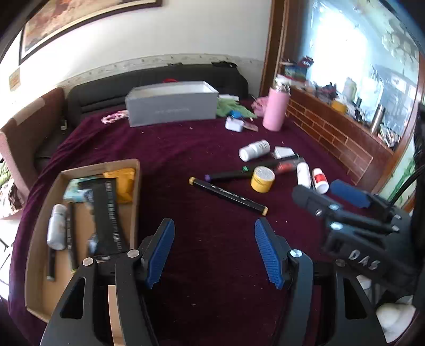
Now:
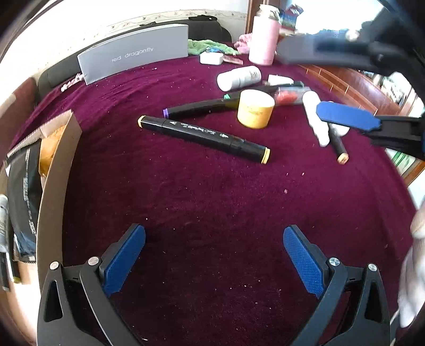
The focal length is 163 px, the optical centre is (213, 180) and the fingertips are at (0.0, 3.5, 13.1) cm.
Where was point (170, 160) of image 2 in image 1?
[211, 209]
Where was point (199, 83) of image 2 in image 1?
[226, 151]
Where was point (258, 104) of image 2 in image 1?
[264, 178]
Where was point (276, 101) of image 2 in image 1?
[276, 173]
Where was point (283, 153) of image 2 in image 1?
[277, 210]
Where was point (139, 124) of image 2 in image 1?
[190, 182]
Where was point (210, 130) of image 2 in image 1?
[234, 194]
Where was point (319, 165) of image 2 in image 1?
[299, 218]
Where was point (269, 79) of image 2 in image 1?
[275, 151]
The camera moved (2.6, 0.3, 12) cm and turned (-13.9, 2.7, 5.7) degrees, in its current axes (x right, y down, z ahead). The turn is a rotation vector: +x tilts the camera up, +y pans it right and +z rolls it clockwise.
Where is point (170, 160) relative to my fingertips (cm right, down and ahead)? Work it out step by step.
In image 1: (211, 209)
Lens distortion: small
Without the rotation = (211, 209) rotated by (13.9, -2.7, -5.7) degrees = (204, 170)
Parallax in x = 204 − 170 = 34 px
Pixels from centre = 204 − 213 = -9 px
Depth = (focal length × move right − pixels from centre × move ahead) / parallax = (163 × 2.6 − (-9) × 12) / 34 = (423.8 − (-108)) / 34 = 531.8 / 34 = 15.6 cm
Right of the camera = (x − centre x) × depth / focal length = (170 − 213) × 15.6 / 163 = -4.1 cm
Down from the camera = (y − centre y) × depth / focal length = (160 − 180) × 15.6 / 163 = -1.9 cm
From the fingertips = (right, down, depth) − fingertips = (-4.1, -1.9, 15.6) − (0.0, 3.5, 13.1) = (-4.1, -5.4, 2.5) cm
Would closing now pinch that exact spot? no
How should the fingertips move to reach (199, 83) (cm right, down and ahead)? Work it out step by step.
In image 1: (226, 151)
Lens distortion: too large to triangulate
Depth ≈ 24.4 cm
Right of the camera ≈ -2.4 cm
Down from the camera ≈ -16.6 cm
From the fingertips = (right, down, depth) − fingertips = (-2.4, -16.6, 24.4) − (0.0, 3.5, 13.1) = (-2.4, -20.1, 11.3) cm
Would closing now pinch that exact spot? no
